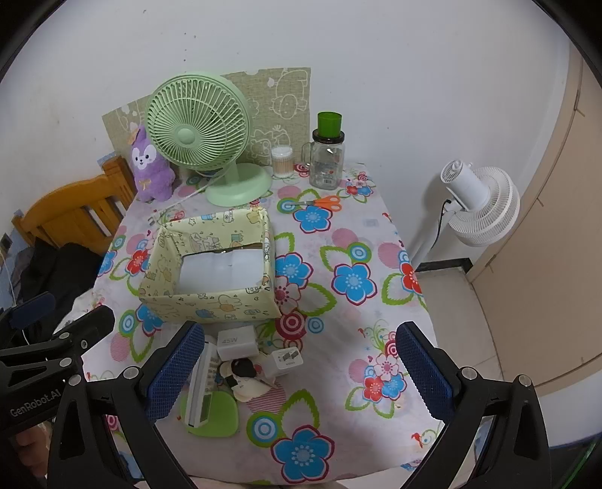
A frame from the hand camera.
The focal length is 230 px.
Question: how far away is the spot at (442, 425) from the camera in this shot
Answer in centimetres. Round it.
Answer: 24 cm

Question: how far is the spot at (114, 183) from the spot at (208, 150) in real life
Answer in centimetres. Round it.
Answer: 45 cm

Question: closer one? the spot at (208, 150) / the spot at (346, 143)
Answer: the spot at (208, 150)

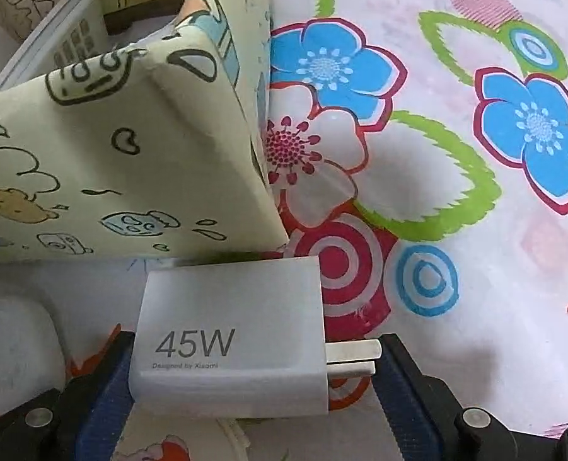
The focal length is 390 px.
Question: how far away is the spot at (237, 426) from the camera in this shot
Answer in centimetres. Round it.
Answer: 12 cm

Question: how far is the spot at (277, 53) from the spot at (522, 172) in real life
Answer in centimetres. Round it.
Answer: 13 cm

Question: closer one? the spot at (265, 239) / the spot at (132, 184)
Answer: the spot at (132, 184)

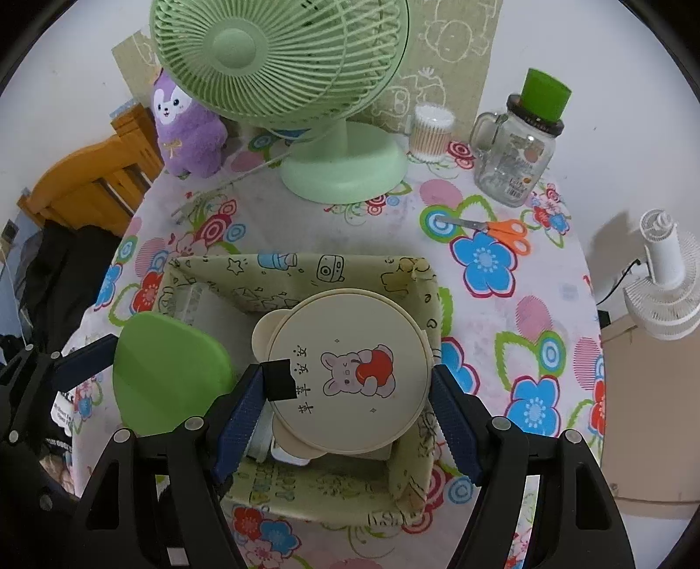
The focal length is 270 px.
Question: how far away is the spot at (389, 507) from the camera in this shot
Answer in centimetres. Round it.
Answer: 12 cm

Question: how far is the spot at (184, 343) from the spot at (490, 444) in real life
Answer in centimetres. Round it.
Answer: 13 cm

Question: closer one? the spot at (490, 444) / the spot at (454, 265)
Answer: the spot at (490, 444)

